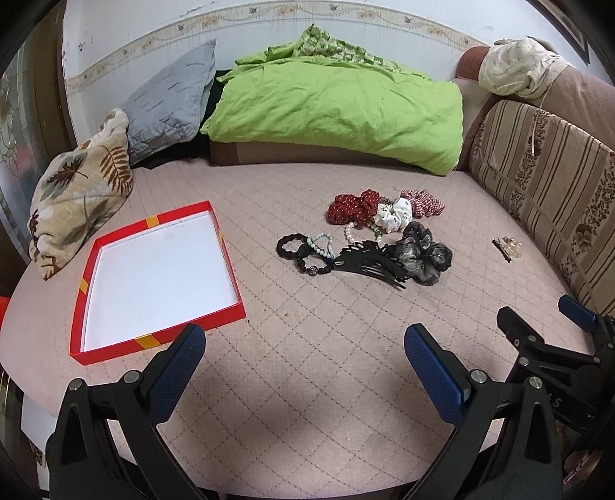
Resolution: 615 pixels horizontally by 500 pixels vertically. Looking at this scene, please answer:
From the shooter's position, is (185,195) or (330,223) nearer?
(330,223)

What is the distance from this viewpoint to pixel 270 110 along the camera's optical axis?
49.6 centimetres

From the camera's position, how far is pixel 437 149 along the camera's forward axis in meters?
0.516

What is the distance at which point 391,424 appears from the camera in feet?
0.596

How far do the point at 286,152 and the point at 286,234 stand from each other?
341 mm

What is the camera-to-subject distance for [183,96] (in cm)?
48.0

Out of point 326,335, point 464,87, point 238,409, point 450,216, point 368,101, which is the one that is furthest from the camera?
point 464,87

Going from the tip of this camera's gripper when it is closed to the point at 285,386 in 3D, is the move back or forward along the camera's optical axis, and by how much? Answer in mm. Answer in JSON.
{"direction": "forward", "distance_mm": 83}

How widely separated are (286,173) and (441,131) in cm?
44.5

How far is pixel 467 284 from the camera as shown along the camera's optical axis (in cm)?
31.1

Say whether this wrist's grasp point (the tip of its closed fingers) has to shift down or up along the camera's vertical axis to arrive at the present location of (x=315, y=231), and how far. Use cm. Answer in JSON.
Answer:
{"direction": "up", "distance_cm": 7.9}

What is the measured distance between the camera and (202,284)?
301 mm

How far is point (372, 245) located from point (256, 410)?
0.260m

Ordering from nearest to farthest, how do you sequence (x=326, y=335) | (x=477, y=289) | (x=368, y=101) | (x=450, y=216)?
1. (x=326, y=335)
2. (x=477, y=289)
3. (x=450, y=216)
4. (x=368, y=101)

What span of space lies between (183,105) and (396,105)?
569 mm

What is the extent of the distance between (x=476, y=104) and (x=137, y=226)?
40.63 inches

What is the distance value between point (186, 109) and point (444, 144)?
0.710 m

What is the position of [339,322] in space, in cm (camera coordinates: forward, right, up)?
(27.3, 4.0, -7.8)

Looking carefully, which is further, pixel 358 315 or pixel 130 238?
pixel 130 238

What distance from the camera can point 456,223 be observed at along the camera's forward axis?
42.5cm

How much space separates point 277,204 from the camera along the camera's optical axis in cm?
45.9

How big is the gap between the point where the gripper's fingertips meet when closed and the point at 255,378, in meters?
0.137

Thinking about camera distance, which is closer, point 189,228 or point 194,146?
point 189,228

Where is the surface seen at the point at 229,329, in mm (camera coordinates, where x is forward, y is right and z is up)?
(260, -90, -85)

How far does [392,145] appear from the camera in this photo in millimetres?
530

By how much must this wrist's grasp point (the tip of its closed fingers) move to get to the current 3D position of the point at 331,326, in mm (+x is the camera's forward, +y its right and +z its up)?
(138, 30, -46)

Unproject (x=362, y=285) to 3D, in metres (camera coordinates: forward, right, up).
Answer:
(0.318, 0.078, -0.038)
